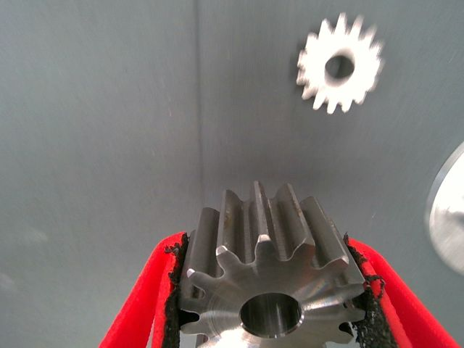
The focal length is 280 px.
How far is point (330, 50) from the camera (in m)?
0.15
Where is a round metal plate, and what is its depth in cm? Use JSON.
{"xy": [445, 204], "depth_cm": 19.8}
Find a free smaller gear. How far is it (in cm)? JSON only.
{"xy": [353, 45], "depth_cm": 15.1}
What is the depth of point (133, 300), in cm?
6.5
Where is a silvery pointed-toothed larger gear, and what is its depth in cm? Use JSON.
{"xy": [271, 275], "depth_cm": 6.8}
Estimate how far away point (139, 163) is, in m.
0.19
